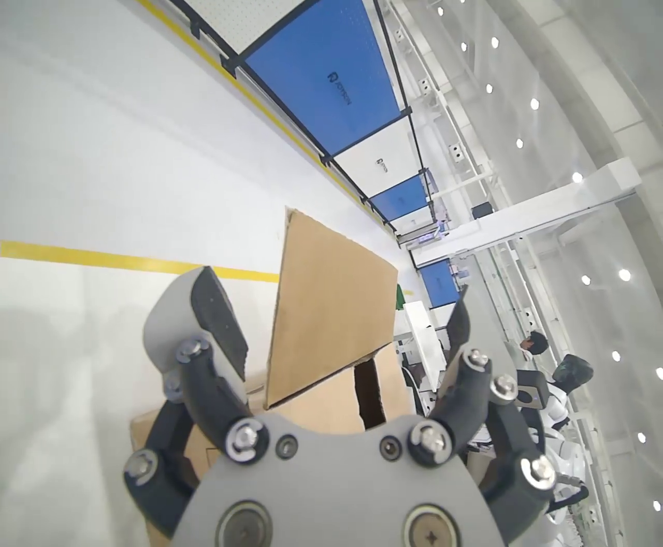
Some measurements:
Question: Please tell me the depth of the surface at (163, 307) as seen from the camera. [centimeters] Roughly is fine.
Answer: 9 cm

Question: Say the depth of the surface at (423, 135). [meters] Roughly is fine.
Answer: 5.73 m

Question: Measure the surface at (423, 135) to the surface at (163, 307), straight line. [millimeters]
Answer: 6837 mm

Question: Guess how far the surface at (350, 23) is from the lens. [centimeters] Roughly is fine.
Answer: 173 cm

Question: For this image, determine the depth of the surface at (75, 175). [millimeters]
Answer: 741 mm

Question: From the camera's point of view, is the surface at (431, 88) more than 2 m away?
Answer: yes

